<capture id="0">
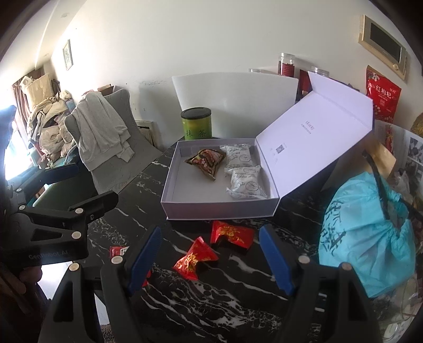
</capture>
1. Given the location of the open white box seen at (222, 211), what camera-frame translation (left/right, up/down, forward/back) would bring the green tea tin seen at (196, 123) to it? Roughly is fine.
60 millimeters to the right, 215 millimeters down, 109 millimeters back.
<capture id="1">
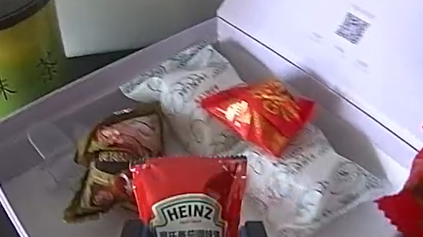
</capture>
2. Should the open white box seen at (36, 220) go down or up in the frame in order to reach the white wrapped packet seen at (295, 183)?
Up.
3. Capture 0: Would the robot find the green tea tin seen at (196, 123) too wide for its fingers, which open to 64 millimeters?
Yes.
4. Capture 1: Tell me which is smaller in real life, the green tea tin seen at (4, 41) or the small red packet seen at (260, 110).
The small red packet.
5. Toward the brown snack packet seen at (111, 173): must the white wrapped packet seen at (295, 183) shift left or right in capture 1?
Left.
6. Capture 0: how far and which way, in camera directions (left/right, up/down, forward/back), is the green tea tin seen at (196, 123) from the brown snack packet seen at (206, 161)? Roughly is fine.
28 millimeters to the left, 108 millimeters up, 19 millimeters forward.
